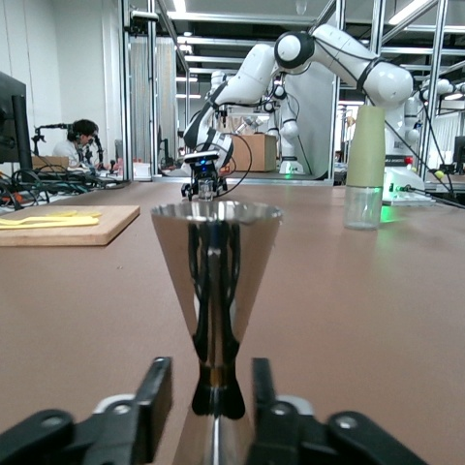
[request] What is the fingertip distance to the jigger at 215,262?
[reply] 6.9 cm.
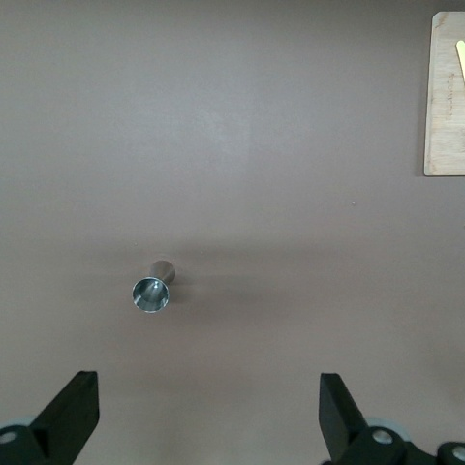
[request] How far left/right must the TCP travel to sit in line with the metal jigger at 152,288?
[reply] 10.3 cm to the left.
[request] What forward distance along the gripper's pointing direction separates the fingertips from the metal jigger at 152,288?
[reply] 35.0 cm.
